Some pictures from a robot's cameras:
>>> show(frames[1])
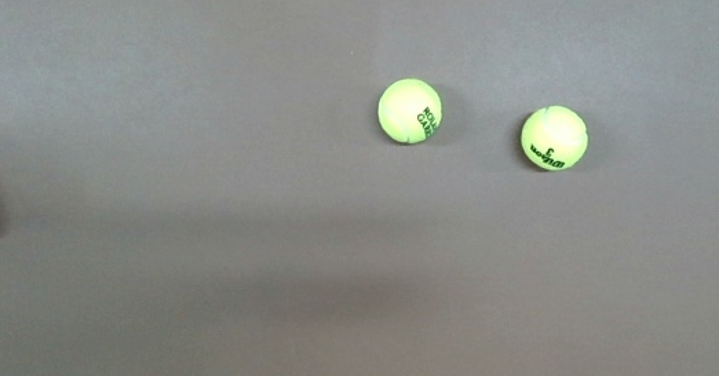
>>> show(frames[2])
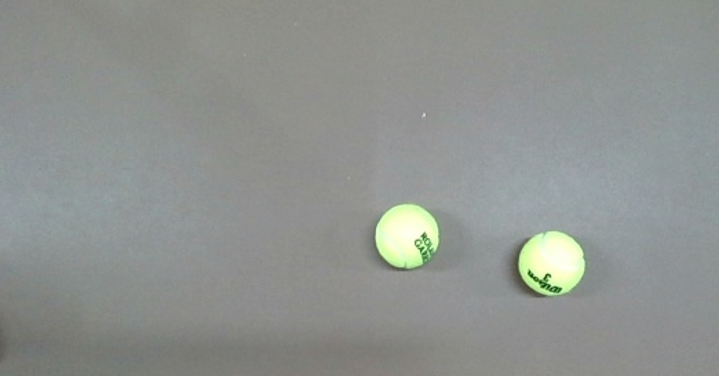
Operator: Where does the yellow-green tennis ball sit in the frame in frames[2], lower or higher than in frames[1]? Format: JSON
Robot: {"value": "lower"}
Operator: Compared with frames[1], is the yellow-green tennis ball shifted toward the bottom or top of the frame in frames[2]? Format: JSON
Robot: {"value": "bottom"}
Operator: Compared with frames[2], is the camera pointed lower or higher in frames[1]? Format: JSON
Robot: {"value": "lower"}
